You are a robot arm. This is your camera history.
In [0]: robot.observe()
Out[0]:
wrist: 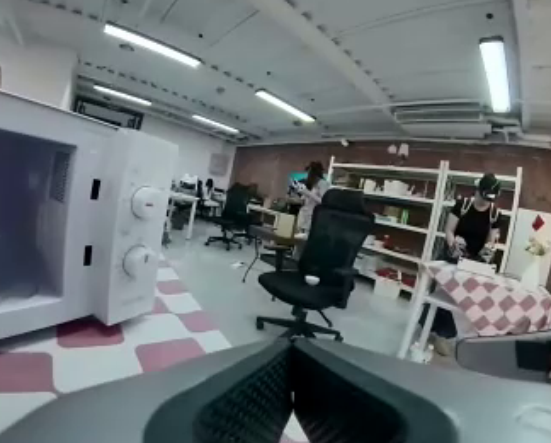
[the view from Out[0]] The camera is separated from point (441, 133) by 3.36 m.
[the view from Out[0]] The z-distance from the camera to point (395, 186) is 3.59 m.
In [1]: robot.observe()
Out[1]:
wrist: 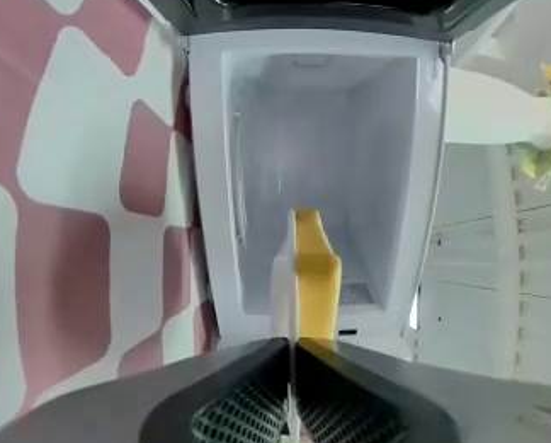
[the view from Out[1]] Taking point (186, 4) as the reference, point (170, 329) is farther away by 0.08 m.
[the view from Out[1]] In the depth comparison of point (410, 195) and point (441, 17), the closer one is point (441, 17).
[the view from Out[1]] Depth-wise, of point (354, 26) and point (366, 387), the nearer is point (366, 387).
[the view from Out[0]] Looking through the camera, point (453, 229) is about 1.67 m away.
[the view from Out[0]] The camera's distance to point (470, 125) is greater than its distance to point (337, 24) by 0.61 m.
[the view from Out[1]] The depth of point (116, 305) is 0.15 m.
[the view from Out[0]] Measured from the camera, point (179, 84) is 4.38 m away.
